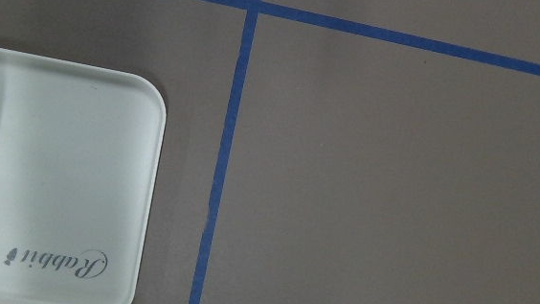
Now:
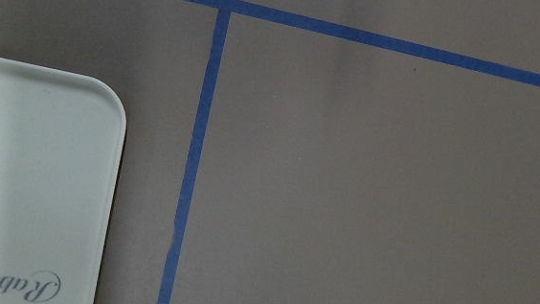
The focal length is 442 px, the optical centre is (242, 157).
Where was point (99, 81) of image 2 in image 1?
[142, 78]
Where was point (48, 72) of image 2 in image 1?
[95, 70]
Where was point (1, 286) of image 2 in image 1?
[54, 264]
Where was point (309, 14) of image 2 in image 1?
[328, 14]
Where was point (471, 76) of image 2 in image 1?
[476, 68]
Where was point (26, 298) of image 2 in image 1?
[76, 275]
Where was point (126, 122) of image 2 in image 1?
[166, 114]
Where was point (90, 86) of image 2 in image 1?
[133, 83]
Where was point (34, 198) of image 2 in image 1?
[84, 184]
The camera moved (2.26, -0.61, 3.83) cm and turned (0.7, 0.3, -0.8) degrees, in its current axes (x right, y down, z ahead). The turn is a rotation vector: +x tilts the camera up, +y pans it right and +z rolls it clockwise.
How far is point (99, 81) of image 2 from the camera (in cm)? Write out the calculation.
In image 1: (142, 78)
Lens distortion: small
Without the rotation = (142, 78) rotated by (-0.7, -0.3, 0.8) degrees = (141, 82)
Disparity in x = 141 − 99 = 42 px
Pixels from centre = 141 − 242 = -101 px
Depth = (focal length × move right − pixels from centre × move ahead) ÷ disparity = (442 × 2.26 − (-101) × 3.83) ÷ 42 = (998.92 − (-386.83)) ÷ 42 = 1385.75 ÷ 42 = 33.0 cm
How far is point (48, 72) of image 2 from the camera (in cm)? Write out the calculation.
In image 1: (95, 70)
Lens distortion: small
Without the rotation = (95, 70) rotated by (-0.7, -0.3, 0.8) degrees = (94, 73)
Disparity in x = 94 − 48 = 46 px
Pixels from centre = 94 − 242 = -148 px
Depth = (focal length × move right − pixels from centre × move ahead) ÷ disparity = (442 × 2.26 − (-148) × 3.83) ÷ 46 = (998.92 − (-566.84)) ÷ 46 = 1565.76 ÷ 46 = 34.0 cm
